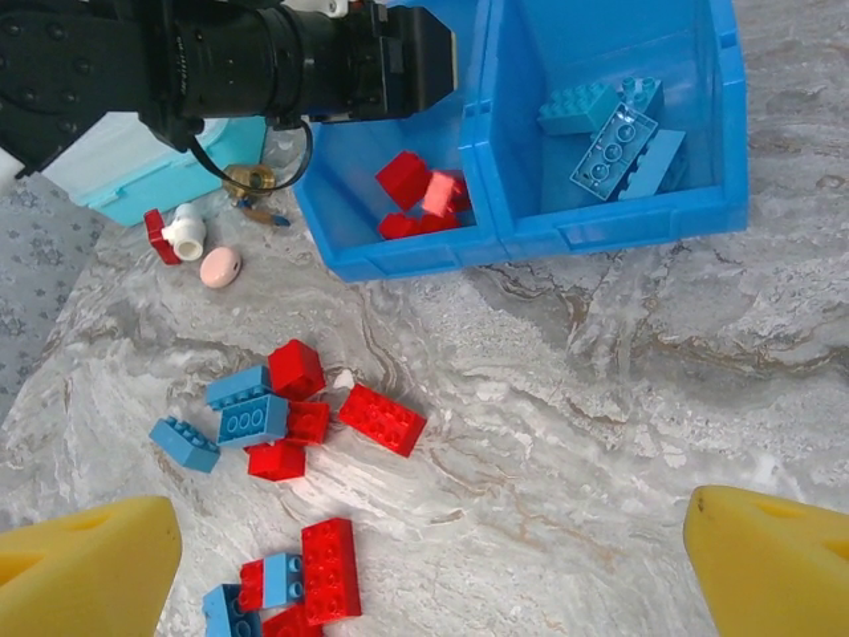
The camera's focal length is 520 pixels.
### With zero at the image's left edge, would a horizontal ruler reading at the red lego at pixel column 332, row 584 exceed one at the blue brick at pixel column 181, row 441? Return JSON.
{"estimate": "yes"}

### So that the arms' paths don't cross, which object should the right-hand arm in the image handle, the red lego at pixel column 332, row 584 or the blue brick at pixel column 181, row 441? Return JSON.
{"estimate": "the red lego"}

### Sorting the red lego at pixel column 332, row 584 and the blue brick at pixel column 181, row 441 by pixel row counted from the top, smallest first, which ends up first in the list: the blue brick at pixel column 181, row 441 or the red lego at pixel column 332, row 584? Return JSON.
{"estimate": "the blue brick"}

